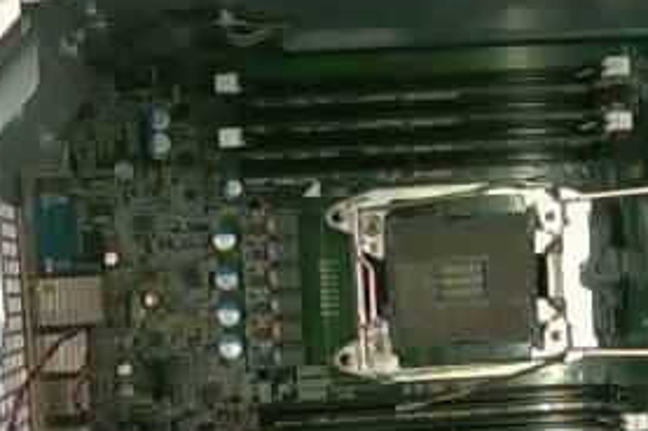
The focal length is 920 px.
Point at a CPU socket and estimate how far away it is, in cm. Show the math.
Pixel: (471, 286)
Edges: (539, 187), (550, 362)
Apparent span = √((550 − 539)² + (362 − 187)²) = 175 px
Physical span ≈ 6.9 cm
Depth = focal length × physical span / apparent span = 920 × 6.9 / 175 = 36.3 cm
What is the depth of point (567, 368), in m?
0.362
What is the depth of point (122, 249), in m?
0.356
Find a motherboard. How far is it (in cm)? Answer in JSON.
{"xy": [419, 343], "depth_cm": 36.0}
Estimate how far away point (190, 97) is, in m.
0.352
